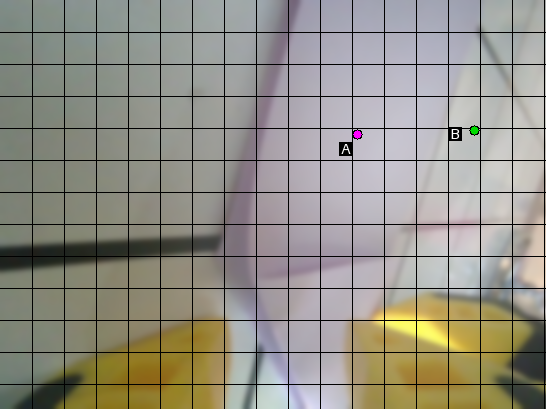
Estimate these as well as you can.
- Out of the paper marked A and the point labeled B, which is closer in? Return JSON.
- {"estimate": "paper marked A"}
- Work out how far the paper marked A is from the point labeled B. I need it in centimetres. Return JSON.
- {"estimate_cm": 13.7}
